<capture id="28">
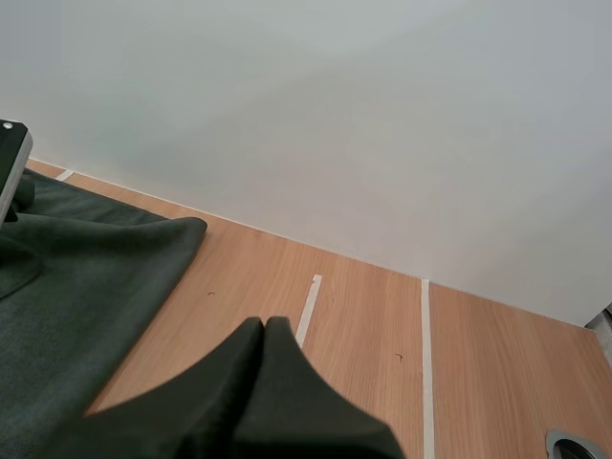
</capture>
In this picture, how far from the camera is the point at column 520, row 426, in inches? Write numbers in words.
seventeen inches
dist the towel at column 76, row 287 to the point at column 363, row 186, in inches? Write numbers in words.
fifteen inches
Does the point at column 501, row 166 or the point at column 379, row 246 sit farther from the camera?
the point at column 379, row 246
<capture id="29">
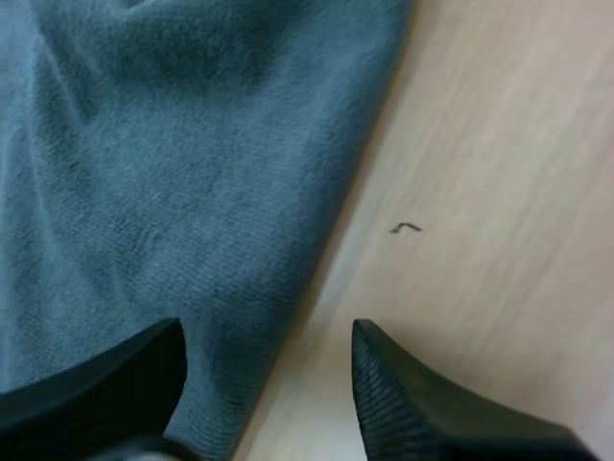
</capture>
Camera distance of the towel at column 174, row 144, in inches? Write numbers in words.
six inches
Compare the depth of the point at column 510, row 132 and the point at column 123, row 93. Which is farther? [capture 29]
the point at column 123, row 93
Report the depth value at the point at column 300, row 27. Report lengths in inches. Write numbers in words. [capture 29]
six inches
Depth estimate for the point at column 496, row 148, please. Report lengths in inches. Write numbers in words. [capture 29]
five inches
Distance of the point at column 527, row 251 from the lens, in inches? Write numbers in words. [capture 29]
four inches
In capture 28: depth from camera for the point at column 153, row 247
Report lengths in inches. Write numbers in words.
twenty inches
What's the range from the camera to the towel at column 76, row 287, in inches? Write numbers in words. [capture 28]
eighteen inches
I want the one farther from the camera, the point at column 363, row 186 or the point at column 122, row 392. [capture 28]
the point at column 363, row 186
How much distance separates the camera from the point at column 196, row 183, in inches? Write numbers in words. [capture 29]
six inches
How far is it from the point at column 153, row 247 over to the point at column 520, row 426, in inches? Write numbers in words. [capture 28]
twenty inches
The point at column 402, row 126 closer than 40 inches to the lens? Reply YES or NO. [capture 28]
YES
